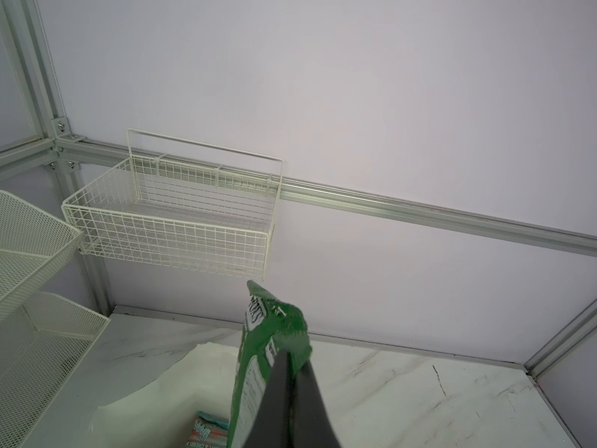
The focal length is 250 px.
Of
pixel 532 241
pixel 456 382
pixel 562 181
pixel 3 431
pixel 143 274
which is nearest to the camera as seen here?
pixel 3 431

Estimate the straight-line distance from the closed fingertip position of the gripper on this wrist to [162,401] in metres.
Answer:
0.302

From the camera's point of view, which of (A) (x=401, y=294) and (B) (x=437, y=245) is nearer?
(B) (x=437, y=245)

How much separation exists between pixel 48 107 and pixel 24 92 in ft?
0.097

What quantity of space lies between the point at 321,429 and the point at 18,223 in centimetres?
44.5

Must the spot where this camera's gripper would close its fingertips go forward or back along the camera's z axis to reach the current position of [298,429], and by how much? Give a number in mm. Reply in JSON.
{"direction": "back", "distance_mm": 34}

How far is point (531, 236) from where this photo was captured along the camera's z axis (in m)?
0.505

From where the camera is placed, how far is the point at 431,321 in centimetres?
66.7

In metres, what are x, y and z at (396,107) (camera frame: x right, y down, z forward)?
(0.156, -0.175, 0.405)

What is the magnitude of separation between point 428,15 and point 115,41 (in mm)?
453

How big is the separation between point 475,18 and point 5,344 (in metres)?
0.820

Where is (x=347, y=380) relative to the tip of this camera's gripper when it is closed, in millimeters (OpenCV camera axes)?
(116, 295, 504)

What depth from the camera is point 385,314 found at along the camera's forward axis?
65.7 cm

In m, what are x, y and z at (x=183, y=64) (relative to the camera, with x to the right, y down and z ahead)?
(-0.177, -0.229, 0.378)

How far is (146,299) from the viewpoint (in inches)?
25.46

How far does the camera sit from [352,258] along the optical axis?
1.856ft

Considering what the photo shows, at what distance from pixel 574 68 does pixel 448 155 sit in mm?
187

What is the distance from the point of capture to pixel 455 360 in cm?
70.0

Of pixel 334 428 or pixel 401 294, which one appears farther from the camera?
pixel 401 294

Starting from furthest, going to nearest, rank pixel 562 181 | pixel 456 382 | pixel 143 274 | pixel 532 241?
pixel 456 382 > pixel 143 274 > pixel 532 241 > pixel 562 181

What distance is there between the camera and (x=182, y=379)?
0.318 meters

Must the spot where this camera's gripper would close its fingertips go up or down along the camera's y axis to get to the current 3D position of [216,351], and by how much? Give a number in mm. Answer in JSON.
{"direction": "down", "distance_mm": 107}

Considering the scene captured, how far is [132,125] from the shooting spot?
1.395ft

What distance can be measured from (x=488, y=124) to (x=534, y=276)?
0.387 metres

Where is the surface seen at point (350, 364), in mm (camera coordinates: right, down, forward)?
(128, 327, 634)

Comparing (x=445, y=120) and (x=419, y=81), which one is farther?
(x=445, y=120)

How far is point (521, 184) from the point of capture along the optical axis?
18.48 inches
